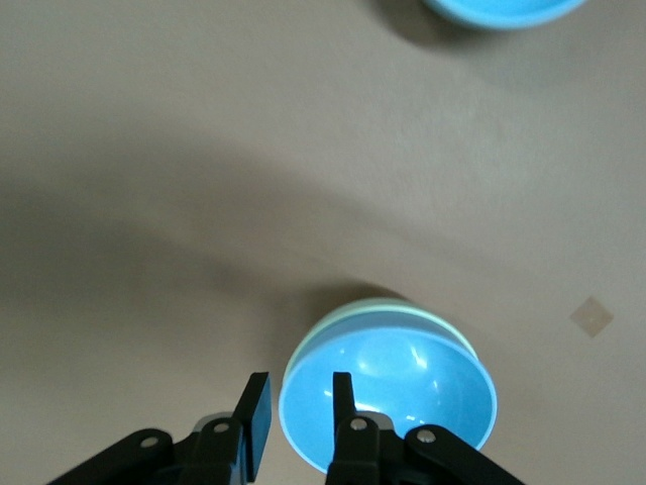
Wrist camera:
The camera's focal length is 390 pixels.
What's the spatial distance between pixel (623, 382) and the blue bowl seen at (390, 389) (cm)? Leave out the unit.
19.7
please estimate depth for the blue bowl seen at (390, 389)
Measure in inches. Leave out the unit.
11.8
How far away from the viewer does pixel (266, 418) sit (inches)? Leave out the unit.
6.3
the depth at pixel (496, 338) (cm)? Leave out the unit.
30.9
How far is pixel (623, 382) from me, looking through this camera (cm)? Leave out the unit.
32.0
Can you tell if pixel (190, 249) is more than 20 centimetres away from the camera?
Yes
